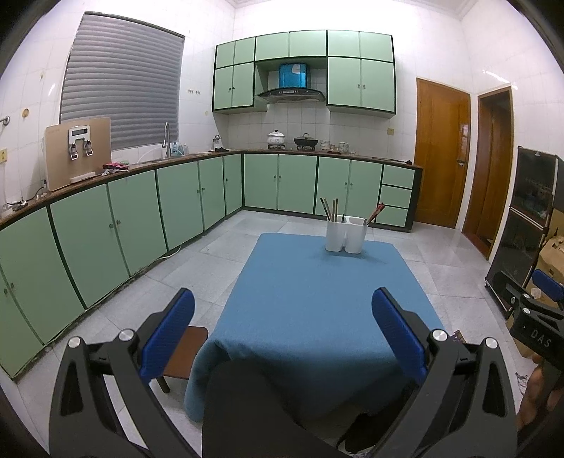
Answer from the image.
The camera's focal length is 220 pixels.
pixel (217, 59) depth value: 2.21 meters
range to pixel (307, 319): 0.49 meters
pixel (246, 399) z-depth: 0.29 meters
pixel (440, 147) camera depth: 2.21 meters
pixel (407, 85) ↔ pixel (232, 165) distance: 2.55 meters
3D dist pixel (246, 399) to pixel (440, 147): 3.24 meters
